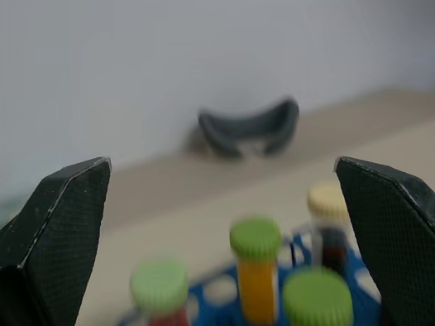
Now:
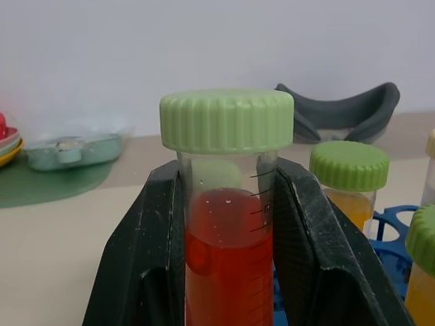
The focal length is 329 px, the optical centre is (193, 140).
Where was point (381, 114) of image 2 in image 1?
[287, 127]
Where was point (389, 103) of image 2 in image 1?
[292, 117]
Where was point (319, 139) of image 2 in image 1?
[240, 154]
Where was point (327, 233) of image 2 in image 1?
on the gripper
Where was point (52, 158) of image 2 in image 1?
hidden
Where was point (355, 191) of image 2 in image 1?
[261, 263]
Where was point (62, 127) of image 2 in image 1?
[0, 189]
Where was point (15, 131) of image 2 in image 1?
out of view
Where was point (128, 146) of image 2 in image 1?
hidden
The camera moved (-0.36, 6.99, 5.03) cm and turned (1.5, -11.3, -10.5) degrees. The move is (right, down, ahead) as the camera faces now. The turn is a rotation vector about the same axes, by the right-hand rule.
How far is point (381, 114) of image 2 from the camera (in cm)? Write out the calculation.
Match in image 1: (287, 127)
Lens distortion: small
Without the rotation = (287, 127) rotated by (-1.5, 11.3, 10.5) degrees = (362, 160)
Shift in y = 160 - 114 = 46 px
Pixels from centre = 160 - 140 = 20 px
Depth = (focal length * move down - pixels from centre * move ahead) / shift = (329 * 6.99 - 20 * 5.03) / 46 = (2299.71 - 100.6) / 46 = 2199.11 / 46 = 47.8 cm
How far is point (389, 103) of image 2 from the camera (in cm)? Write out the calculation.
Match in image 1: (292, 117)
Lens distortion: small
Without the rotation = (292, 117) rotated by (-1.5, 11.3, 10.5) degrees = (370, 150)
Shift in y = 150 - 103 = 47 px
Pixels from centre = 150 - 140 = 10 px
Depth = (focal length * move down - pixels from centre * move ahead) / shift = (329 * 6.99 - 10 * 5.03) / 47 = (2299.71 - 50.3) / 47 = 2249.41 / 47 = 47.9 cm
